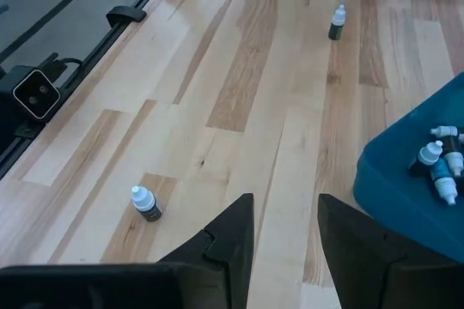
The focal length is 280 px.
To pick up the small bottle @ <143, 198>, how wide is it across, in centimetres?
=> approximately 1.7 cm
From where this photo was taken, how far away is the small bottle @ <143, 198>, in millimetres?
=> approximately 238 mm
